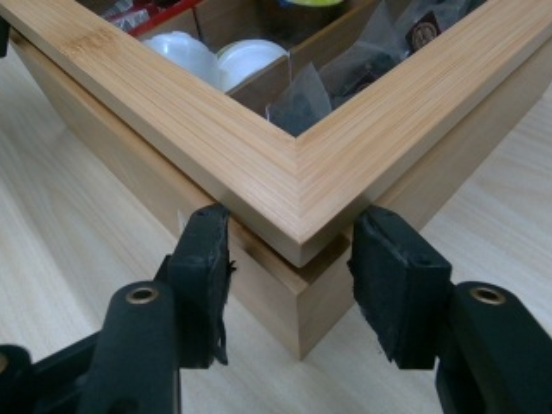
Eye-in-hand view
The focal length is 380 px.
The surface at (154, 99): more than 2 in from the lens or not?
Yes.
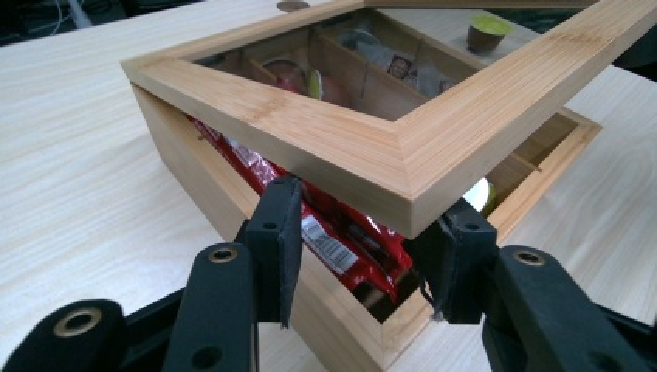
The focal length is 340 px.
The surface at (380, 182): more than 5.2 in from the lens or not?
No.
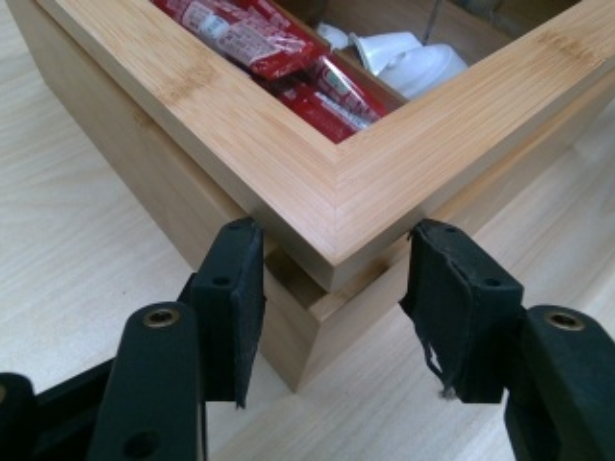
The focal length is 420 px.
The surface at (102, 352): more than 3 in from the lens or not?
Yes.
